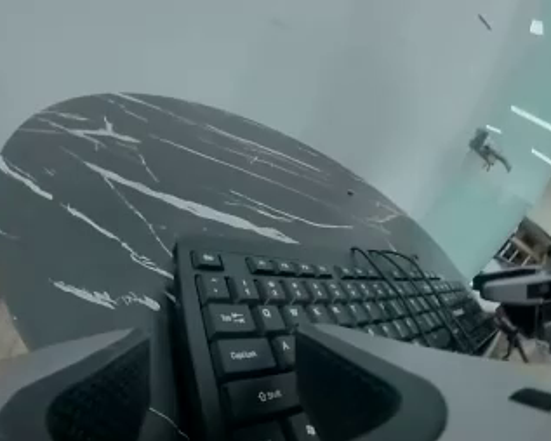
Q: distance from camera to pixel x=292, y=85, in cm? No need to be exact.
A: ~72 cm.
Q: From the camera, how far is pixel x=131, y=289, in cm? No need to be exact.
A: ~15 cm.
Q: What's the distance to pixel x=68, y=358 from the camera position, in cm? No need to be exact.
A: ~5 cm.
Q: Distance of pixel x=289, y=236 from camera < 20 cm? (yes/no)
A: No.
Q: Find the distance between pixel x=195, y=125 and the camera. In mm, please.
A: ~471 mm.
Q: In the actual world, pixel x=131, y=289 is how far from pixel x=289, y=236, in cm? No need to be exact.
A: ~19 cm.
